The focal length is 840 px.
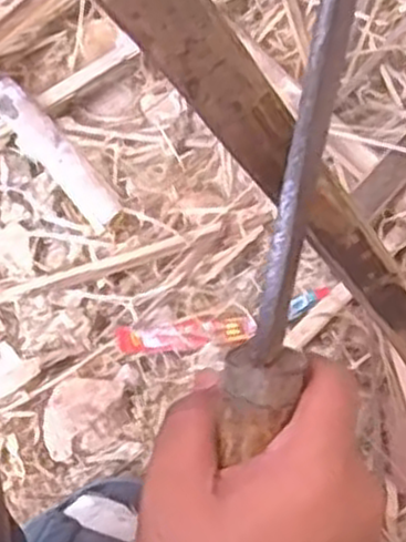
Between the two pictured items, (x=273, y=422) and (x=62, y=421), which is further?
(x=62, y=421)

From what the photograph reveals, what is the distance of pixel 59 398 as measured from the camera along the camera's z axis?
72.8 cm

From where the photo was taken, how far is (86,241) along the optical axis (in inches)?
31.99

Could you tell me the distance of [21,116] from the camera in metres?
0.839

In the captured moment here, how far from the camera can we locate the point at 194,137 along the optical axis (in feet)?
2.769

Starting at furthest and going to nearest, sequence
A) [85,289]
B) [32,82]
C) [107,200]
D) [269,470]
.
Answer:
[32,82]
[85,289]
[107,200]
[269,470]

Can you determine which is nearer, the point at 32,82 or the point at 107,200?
the point at 107,200

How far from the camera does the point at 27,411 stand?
0.736m

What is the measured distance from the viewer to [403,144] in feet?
2.424

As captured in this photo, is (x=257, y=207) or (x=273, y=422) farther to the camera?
(x=257, y=207)

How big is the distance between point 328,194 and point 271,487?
111mm

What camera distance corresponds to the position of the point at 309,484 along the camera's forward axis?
10.89 inches

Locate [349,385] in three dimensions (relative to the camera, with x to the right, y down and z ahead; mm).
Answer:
(53, 41, 302)

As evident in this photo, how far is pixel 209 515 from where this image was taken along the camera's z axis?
0.281m

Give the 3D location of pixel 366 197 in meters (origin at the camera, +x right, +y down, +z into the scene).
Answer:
(0.140, -0.062, 0.725)

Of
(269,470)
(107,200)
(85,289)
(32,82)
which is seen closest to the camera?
(269,470)

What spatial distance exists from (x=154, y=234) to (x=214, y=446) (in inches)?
20.08

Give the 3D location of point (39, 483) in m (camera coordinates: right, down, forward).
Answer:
(-0.140, 0.182, 0.719)

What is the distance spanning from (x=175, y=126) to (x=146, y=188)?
0.238 ft

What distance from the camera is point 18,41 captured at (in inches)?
36.49

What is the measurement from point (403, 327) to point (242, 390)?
0.130 meters

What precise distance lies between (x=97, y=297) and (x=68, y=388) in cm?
9.5

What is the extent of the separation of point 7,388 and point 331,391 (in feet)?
1.633
